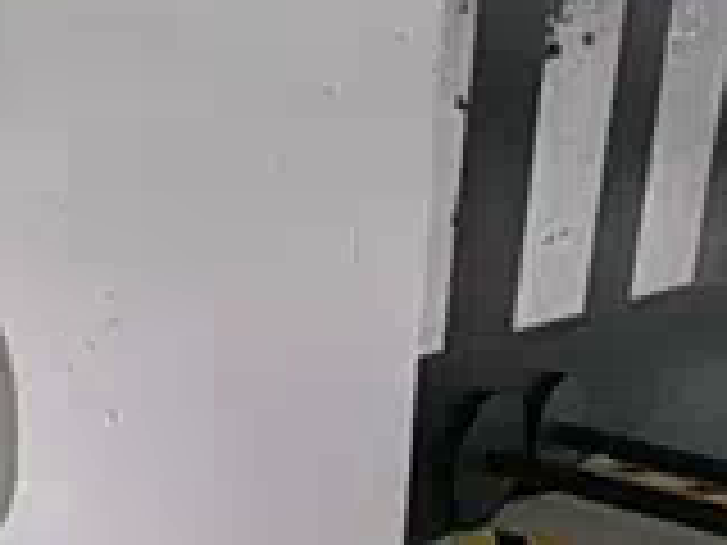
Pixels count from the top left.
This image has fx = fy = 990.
### Say how far the spot at pixel [565, 161] is from the spot at pixel [647, 460]. Answer in meters. Roughly is fine. Reply in plain English.
The vector from the spot at pixel [565, 161] to the spot at pixel [647, 460] has a length of 0.8 m.

### Say how far the spot at pixel [529, 97] is from the spot at pixel [461, 306]. Answer in meters. Roughly is fine. Reply in plain English.
The vector from the spot at pixel [529, 97] to the spot at pixel [461, 306] has a length of 0.5 m.

### Say how far the spot at pixel [629, 29] is from the spot at pixel [138, 183]. Answer in meters. Roughly is fine. Reply in plain English.
The vector from the spot at pixel [629, 29] to the spot at pixel [138, 183] has a length of 2.5 m.

### Where along the depth axis is the spot at pixel [565, 161], counting from the camera? Answer in meters. Roughly is fine. Reply in plain English.
In this image, the depth of the spot at pixel [565, 161] is roughly 2.5 m.

### Measure how much further back the spot at pixel [647, 460] is relative to the spot at pixel [461, 306]. Answer in meters. Roughly is fine. Reply in plain English.
The depth of the spot at pixel [647, 460] exceeds that of the spot at pixel [461, 306] by 0.3 m.

